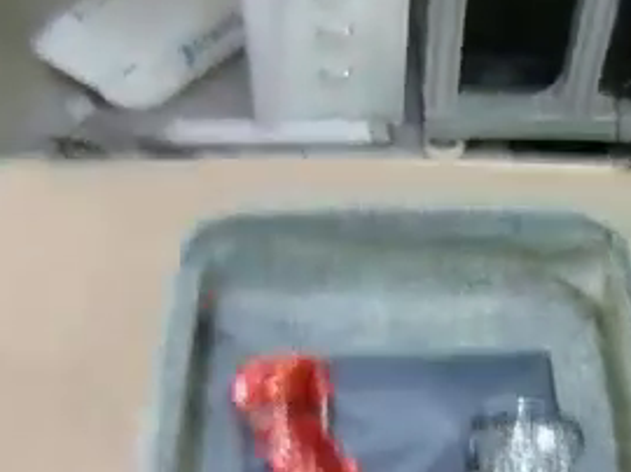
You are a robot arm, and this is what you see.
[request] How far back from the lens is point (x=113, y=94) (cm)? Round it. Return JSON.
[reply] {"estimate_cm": 184}
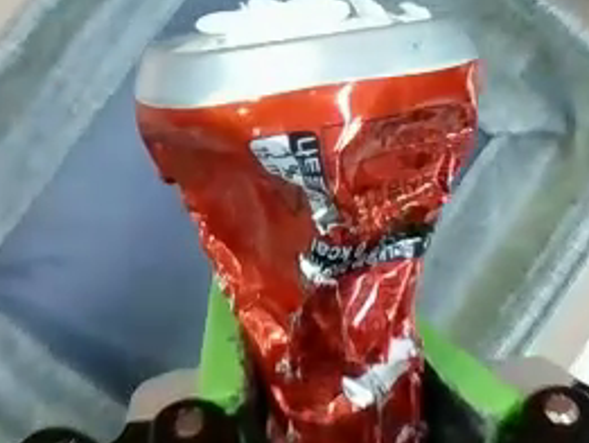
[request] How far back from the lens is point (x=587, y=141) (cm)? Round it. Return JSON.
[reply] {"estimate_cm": 35}
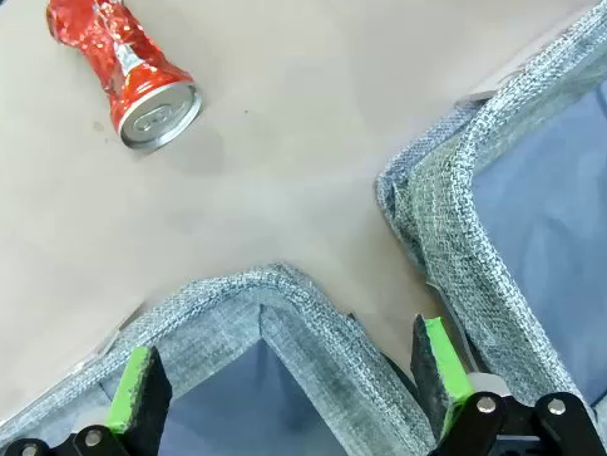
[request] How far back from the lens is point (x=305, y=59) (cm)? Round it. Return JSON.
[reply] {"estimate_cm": 26}
